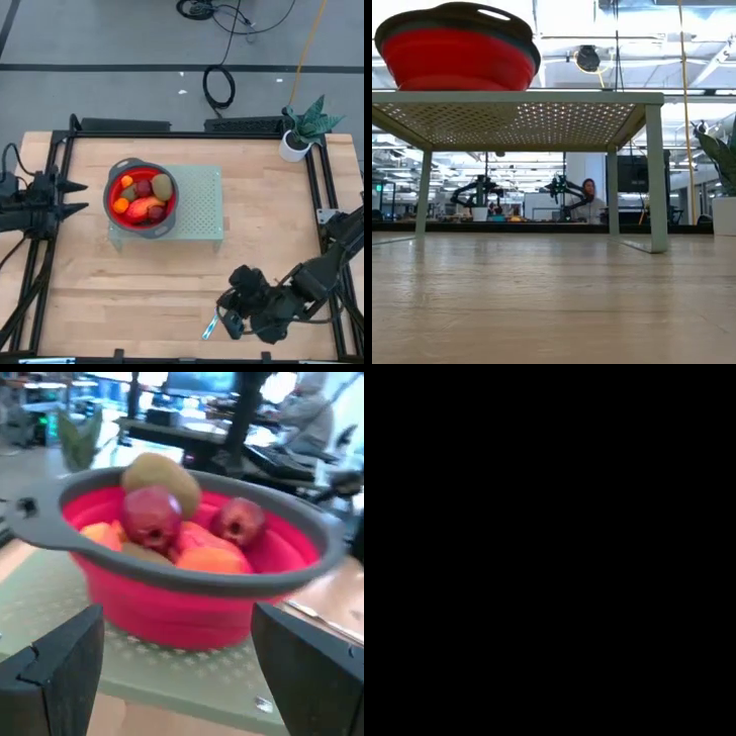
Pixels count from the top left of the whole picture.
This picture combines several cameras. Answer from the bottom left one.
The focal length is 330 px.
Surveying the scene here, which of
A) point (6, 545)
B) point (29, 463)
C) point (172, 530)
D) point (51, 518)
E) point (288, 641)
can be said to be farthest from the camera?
point (29, 463)

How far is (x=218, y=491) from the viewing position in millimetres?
321

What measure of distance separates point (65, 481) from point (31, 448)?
17.991ft

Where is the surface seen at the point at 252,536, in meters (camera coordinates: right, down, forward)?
(0.054, -0.014, 0.266)

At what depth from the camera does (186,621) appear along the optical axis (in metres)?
0.190

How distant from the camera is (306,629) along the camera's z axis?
87 millimetres

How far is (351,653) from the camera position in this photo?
0.243ft

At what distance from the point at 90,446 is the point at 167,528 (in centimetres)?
56.0

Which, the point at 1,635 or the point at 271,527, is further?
the point at 271,527

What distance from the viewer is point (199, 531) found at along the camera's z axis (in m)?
0.266

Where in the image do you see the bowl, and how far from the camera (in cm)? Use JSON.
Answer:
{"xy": [184, 588], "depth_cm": 15.7}

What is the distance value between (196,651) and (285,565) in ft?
0.322

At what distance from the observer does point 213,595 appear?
0.160 m

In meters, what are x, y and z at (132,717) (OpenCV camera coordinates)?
(-0.052, 0.171, 0.336)

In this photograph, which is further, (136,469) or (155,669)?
(136,469)

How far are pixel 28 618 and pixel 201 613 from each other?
0.414 feet

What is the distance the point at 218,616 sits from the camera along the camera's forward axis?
0.184 meters

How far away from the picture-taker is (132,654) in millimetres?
211
